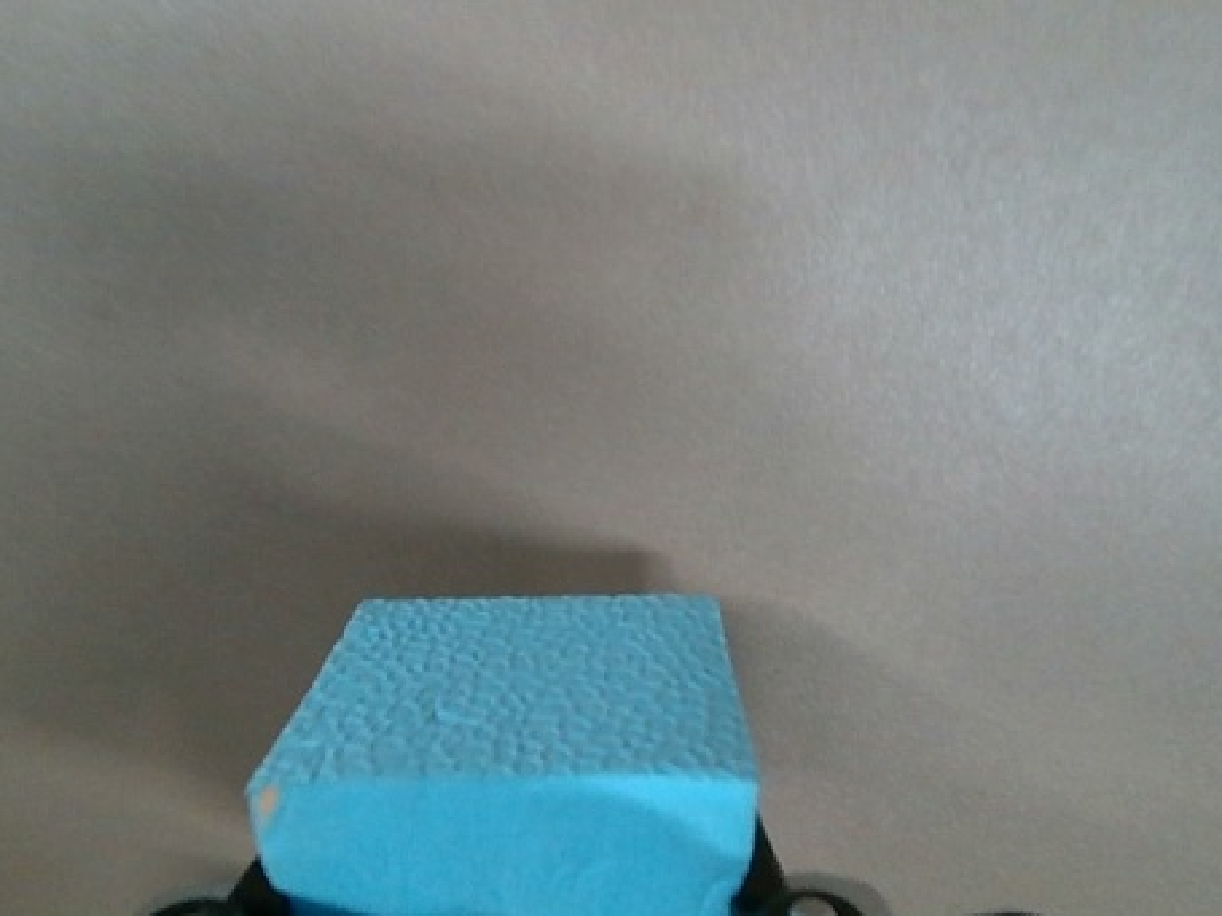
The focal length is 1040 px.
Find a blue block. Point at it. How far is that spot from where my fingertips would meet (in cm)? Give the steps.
Where the fingertips would meet: at (528, 812), depth ~ 16.4 cm
Blue block: at (503, 799), depth ~ 11.9 cm
Ahead = object depth - fingertip depth = 11.9 - 16.4 = -4.5 cm
Right of the fingertips ~ 0.0 cm
Down from the fingertips ~ -1.8 cm
Total distance = sqrt(ahead**2 + right**2 + down**2) = sqrt((-4.5)**2 + 0.0**2 + (-1.8)**2) = 4.8 cm
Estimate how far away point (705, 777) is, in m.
0.118
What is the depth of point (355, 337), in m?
0.186
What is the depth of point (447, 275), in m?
0.183
